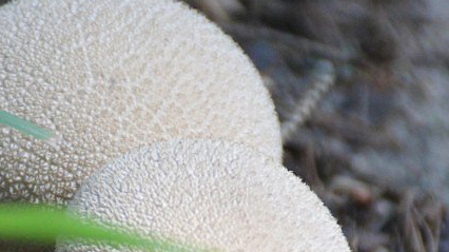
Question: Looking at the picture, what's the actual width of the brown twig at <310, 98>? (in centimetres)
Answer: 0.3 cm.

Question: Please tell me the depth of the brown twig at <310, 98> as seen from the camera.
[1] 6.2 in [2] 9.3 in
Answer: [2] 9.3 in

